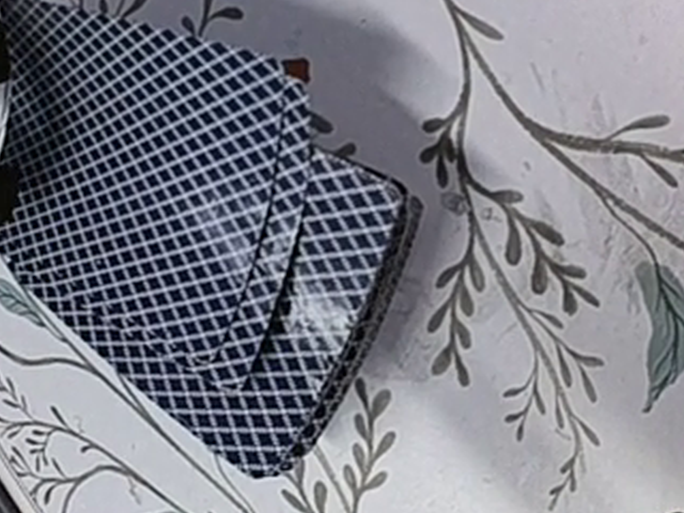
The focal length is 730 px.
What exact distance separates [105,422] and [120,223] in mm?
67

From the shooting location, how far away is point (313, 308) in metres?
0.13

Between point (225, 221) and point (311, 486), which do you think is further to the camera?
point (311, 486)

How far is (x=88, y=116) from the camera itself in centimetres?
15.4

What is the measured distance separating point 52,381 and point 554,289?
0.465ft

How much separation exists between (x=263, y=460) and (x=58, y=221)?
72 millimetres

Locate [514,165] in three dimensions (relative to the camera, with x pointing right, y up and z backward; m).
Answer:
(0.032, 0.017, -0.132)

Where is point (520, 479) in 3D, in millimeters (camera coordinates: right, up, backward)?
(35, -44, -136)

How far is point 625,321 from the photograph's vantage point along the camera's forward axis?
0.409 feet

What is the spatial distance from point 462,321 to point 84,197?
8.5cm

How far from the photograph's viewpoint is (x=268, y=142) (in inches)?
5.17

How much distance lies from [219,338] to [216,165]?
33mm

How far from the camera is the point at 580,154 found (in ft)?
0.41

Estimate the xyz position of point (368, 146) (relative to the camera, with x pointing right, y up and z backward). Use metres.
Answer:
(0.005, 0.022, -0.145)

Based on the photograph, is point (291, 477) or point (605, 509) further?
point (291, 477)

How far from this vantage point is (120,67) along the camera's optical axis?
0.488 ft

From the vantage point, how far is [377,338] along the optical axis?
0.15m

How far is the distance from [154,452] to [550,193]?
117 millimetres

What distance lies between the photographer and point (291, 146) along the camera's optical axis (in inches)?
5.08

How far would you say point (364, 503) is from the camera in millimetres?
153
